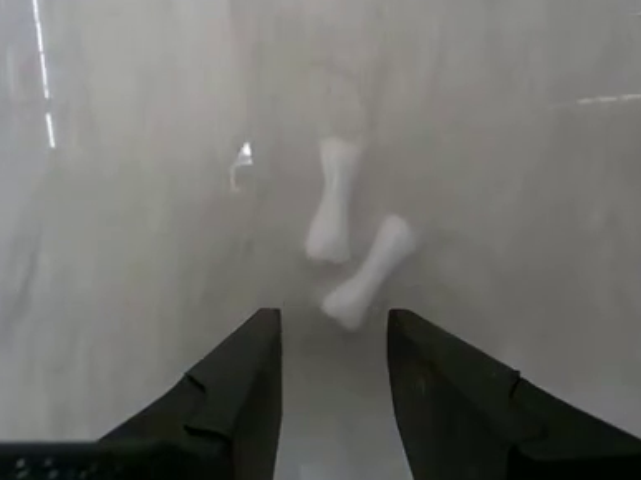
Input: Need depth of the spot at [73, 62] from the camera.
A: 10.5 centimetres
B: 5.6 centimetres
C: 19.9 centimetres
Output: A
Input: Need depth of the spot at [414, 469] from the camera.
A: 9.0 centimetres
B: 16.2 centimetres
C: 29.2 centimetres
D: 52.5 centimetres
Output: A
Input: Need depth of the spot at [22, 148] from the camera.
A: 10.3 centimetres
B: 2.1 centimetres
C: 4.7 centimetres
D: 1.0 centimetres
Output: A
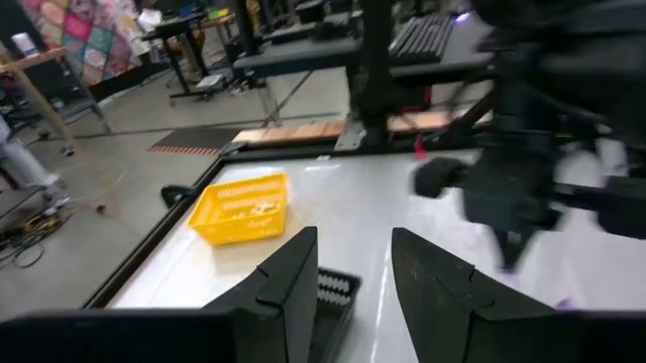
Input: Need depth of the spot at [17, 247] from the camera.
A: 86.6 centimetres
B: 140.8 centimetres
C: 53.2 centimetres
D: 229.0 centimetres
Output: D
Input: Need depth of the spot at [2, 190] from the camera.
A: 180.2 centimetres
B: 285.3 centimetres
Output: B
Input: Need depth of the spot at [401, 217] from the camera.
A: 50.6 centimetres
B: 32.7 centimetres
C: 21.1 centimetres
Output: A
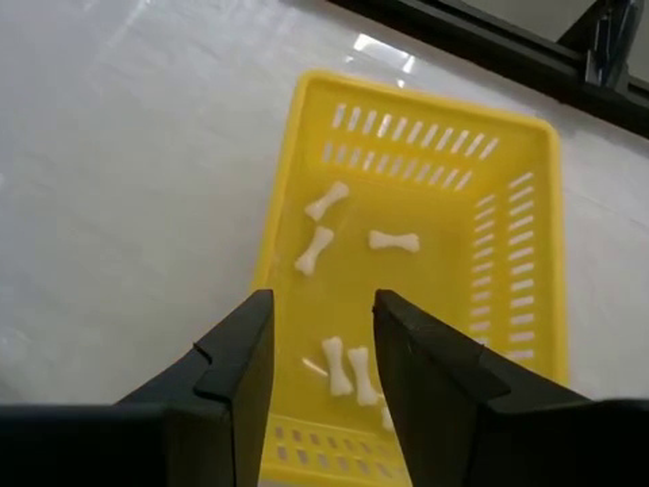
Input: Need depth of the spot at [628, 188] from the camera.
A: 26.2 centimetres
B: 14.5 centimetres
C: 4.4 centimetres
D: 8.0 centimetres
Output: A
Input: Need depth of the spot at [637, 79] from the camera.
A: 13.1 centimetres
B: 3.2 centimetres
C: 6.5 centimetres
D: 26.4 centimetres
Output: D
Input: Need depth of the spot at [314, 333] from the camera.
A: 20.0 centimetres
B: 11.3 centimetres
Output: A
